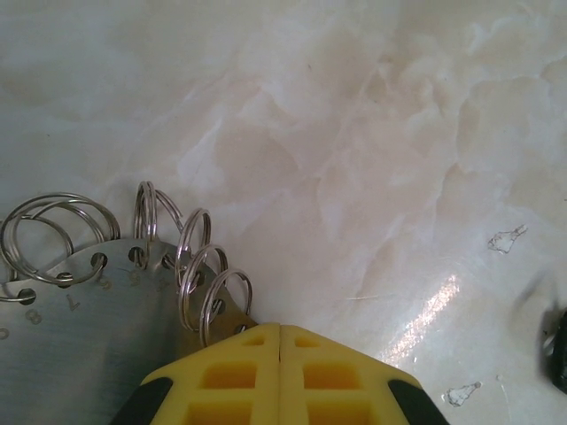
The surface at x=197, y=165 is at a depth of 104 mm.
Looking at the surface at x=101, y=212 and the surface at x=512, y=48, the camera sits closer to the surface at x=101, y=212.
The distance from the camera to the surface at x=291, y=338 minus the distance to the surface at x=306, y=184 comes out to -27 mm.
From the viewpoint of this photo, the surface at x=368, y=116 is 115 mm away.
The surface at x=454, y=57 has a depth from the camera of 123 mm.
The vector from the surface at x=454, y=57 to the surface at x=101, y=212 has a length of 128 mm.
